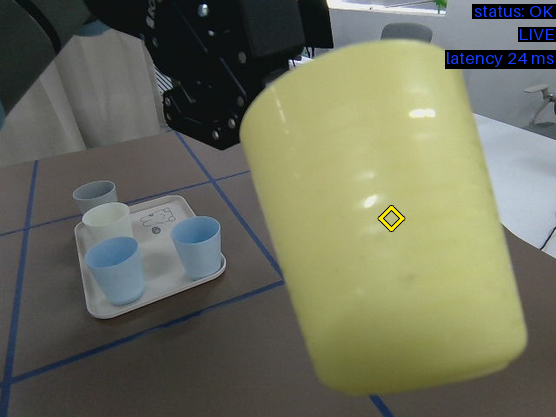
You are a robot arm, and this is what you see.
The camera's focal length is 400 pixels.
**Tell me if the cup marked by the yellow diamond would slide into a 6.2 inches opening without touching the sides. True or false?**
true

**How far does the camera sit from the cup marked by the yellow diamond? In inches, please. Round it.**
5

